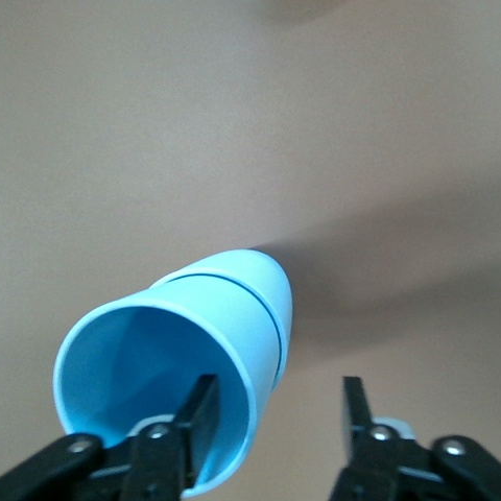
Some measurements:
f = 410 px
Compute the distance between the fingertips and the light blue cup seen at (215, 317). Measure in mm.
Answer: Approx. 47 millimetres.
